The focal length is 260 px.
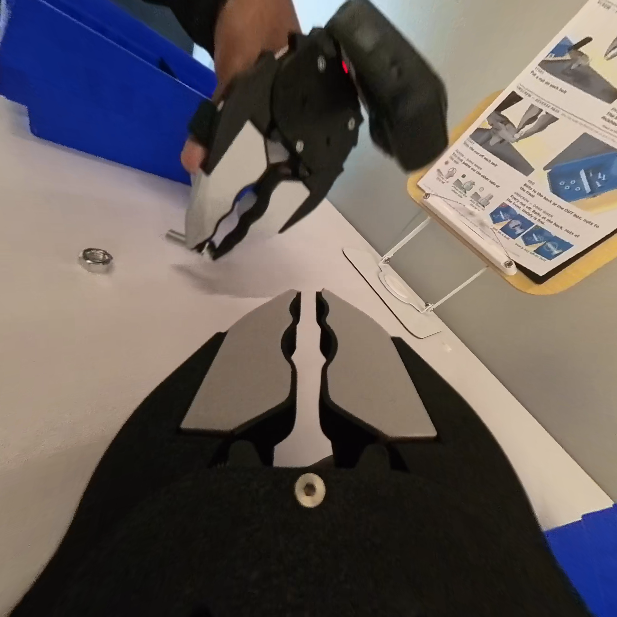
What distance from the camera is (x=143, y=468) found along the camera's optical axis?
5.5cm

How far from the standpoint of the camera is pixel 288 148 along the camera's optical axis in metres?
0.18

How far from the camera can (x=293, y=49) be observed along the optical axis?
0.467 feet

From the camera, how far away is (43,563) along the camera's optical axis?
0.09 meters

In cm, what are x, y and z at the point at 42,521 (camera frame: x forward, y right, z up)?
(9.7, -10.0, -8.0)

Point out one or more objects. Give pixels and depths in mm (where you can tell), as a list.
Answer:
- blue plastic bin (100,110): 238 mm
- white tabletop (100,334): 153 mm
- white wire stand (404,290)
- loose silver hex nut (95,259): 178 mm
- illustrated instruction sheet (534,167): 414 mm

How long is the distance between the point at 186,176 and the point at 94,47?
124 millimetres

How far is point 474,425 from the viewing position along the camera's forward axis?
0.210 ft

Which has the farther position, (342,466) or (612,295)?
(612,295)

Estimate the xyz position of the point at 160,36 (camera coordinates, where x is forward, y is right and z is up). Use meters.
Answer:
(0.361, -0.206, 0.378)

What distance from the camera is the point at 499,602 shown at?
3.7 centimetres

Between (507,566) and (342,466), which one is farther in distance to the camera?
(342,466)

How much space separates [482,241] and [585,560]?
388mm

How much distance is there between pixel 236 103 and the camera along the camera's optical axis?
0.470 feet

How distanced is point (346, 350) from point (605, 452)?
2.067 ft

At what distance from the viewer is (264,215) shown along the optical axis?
194 mm

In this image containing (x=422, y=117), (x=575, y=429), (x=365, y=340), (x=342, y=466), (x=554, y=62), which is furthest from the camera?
(x=575, y=429)

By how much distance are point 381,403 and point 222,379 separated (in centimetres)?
4.5
